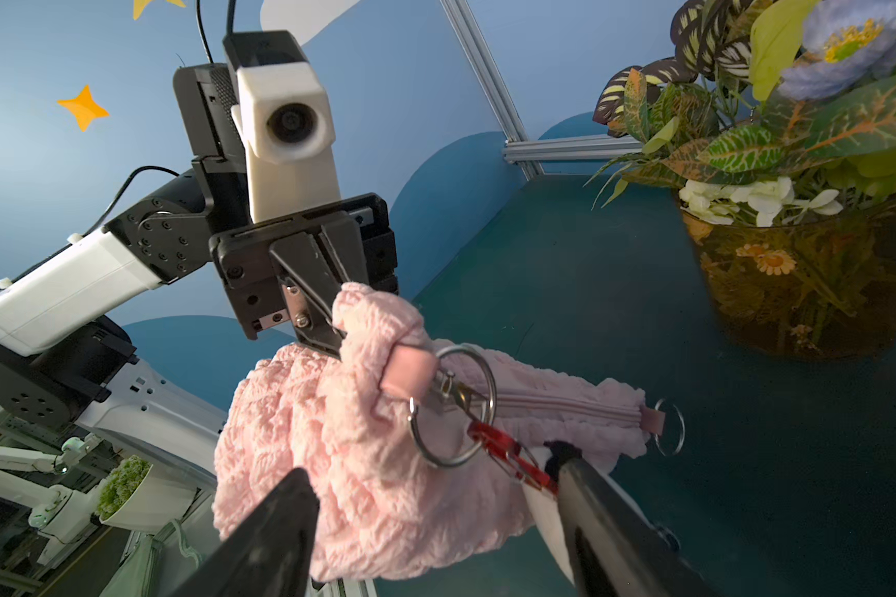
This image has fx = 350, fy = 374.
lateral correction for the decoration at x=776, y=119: right
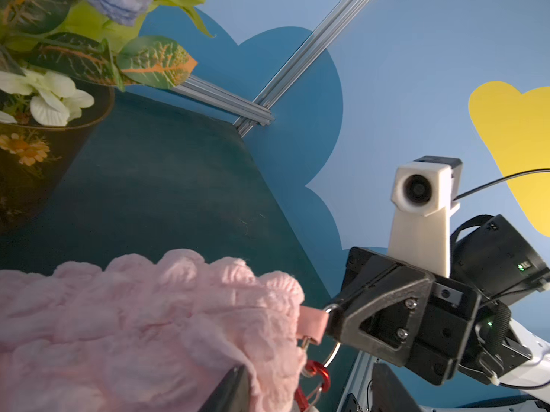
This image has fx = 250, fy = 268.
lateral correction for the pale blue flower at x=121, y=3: left
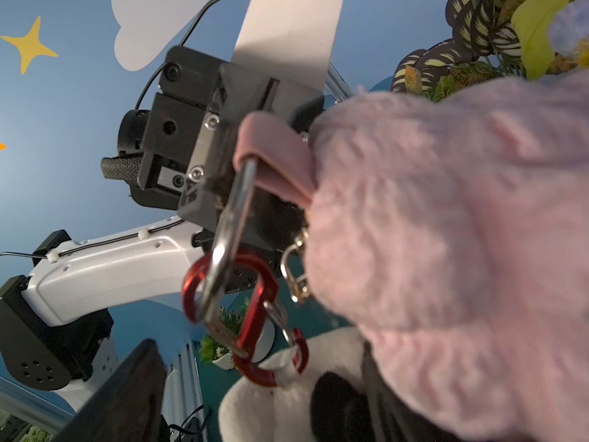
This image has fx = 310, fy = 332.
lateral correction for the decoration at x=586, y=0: right
